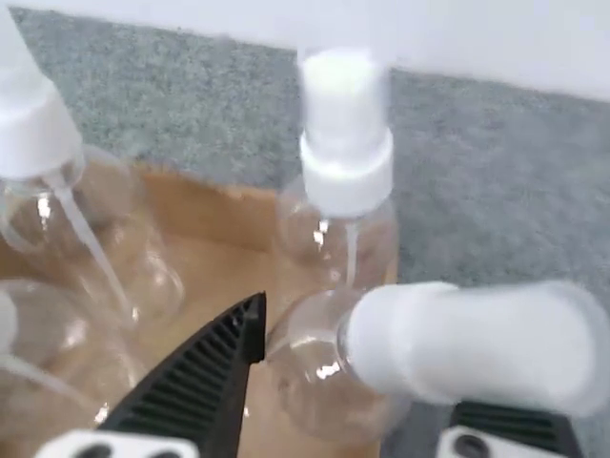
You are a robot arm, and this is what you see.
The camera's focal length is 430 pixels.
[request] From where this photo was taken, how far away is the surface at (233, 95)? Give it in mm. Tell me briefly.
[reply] Somewhere near 369 millimeters.
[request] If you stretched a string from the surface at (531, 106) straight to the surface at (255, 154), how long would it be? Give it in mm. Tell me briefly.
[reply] Around 224 millimeters.
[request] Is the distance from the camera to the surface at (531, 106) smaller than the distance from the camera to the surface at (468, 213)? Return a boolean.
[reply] false
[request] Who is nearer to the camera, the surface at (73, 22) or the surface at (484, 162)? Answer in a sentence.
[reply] I'd say the surface at (484, 162).
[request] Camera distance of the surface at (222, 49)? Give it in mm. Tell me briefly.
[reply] Roughly 379 millimeters.
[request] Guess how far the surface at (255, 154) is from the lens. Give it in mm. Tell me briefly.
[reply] Depth: 332 millimeters.
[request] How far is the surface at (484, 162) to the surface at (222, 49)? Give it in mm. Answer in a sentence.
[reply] They're about 241 millimeters apart.
